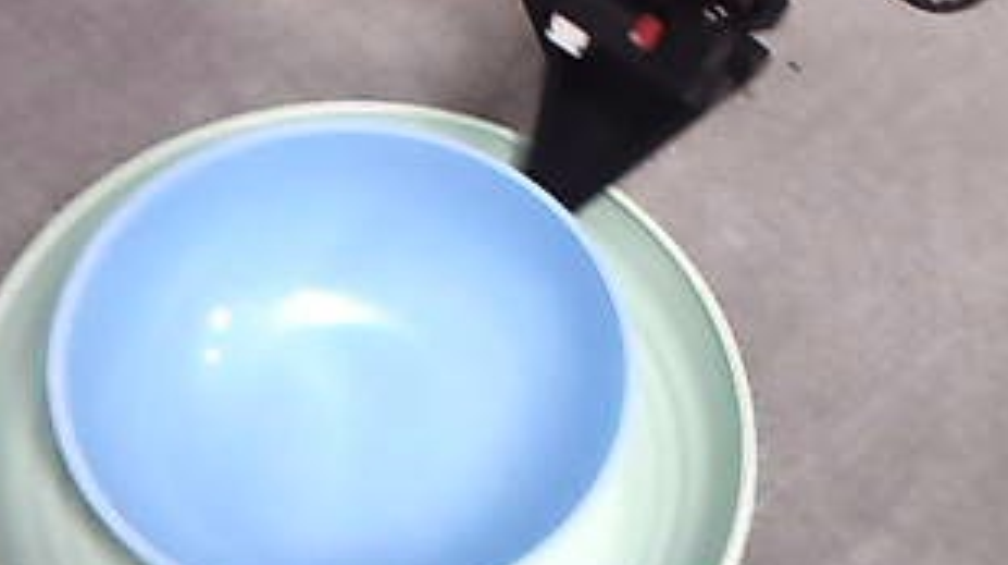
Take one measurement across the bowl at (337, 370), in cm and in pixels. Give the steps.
Real span ≈ 13.1 cm
Edge pixels: (150, 183), (524, 557)
Apparent span = √((524 − 150)² + (557 − 183)²) = 529 px
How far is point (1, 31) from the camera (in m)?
0.464
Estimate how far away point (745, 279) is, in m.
0.463
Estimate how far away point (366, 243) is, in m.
0.412
